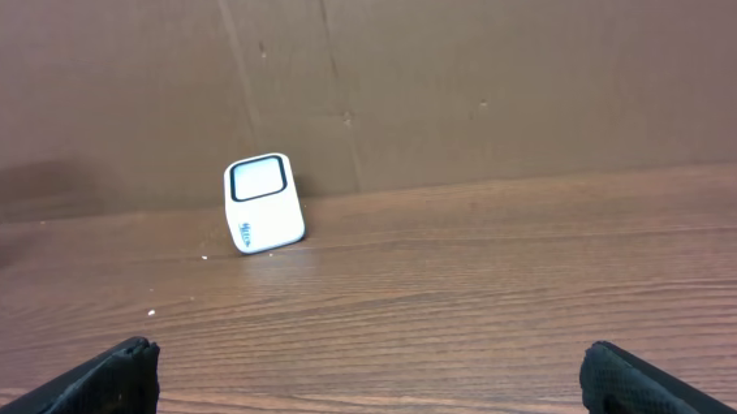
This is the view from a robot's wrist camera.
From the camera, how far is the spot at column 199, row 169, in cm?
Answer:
It's 70.7 cm away.
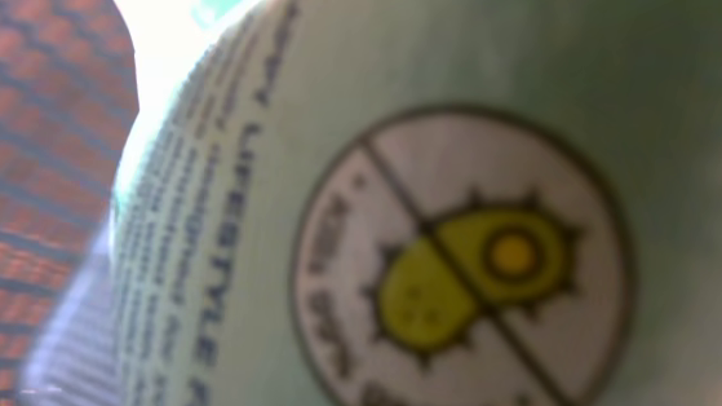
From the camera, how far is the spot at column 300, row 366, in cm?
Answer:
It's 5.4 cm away.
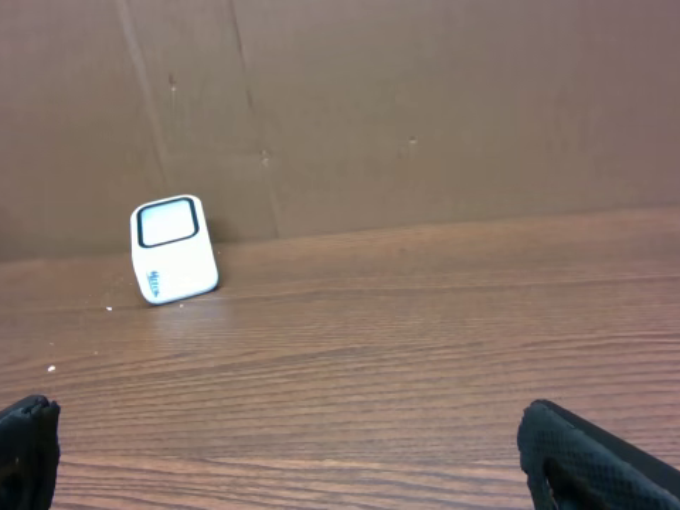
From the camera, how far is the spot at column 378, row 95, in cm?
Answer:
It's 56.3 cm away.
